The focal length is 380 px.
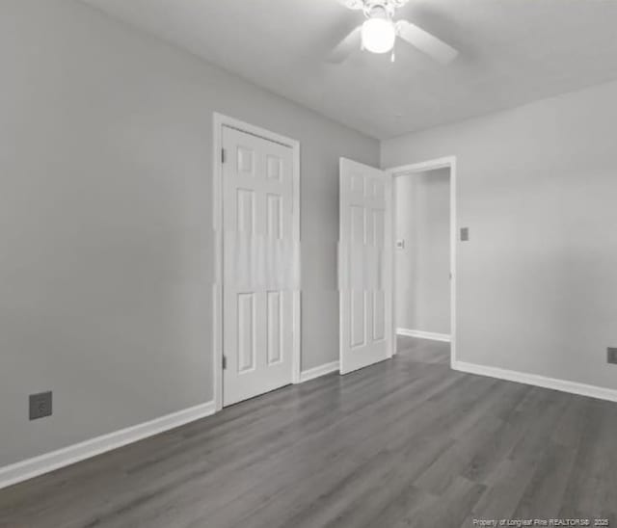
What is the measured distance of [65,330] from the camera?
6.68 feet

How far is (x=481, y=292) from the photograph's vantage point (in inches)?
145

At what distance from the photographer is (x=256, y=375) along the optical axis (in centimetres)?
304

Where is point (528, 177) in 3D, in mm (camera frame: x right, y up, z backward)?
(1982, 776, -3416)

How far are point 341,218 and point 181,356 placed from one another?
6.43ft

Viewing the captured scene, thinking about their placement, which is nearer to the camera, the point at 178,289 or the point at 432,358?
the point at 178,289

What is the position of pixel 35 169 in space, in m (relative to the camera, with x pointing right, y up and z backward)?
(-1.39, 0.48, -1.94)

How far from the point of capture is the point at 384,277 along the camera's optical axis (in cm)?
425

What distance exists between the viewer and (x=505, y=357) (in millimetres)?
3547

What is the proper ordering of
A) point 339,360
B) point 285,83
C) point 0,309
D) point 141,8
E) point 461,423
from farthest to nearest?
point 339,360 > point 285,83 > point 461,423 > point 141,8 > point 0,309

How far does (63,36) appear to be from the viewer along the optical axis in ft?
6.70

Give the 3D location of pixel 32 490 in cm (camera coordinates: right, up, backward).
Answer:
(-131, -108, -180)

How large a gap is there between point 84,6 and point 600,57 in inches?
131

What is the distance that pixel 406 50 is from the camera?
255 centimetres

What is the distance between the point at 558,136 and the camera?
3252mm

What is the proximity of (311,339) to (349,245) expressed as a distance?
39.5 inches

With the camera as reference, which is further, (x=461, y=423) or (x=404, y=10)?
(x=461, y=423)

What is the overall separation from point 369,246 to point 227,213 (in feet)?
5.83

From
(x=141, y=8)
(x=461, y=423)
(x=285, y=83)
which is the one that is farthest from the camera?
(x=285, y=83)

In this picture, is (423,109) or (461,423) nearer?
(461,423)

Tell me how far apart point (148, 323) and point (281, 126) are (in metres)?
1.95

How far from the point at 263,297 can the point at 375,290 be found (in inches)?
58.3

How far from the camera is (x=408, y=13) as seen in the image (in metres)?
2.17
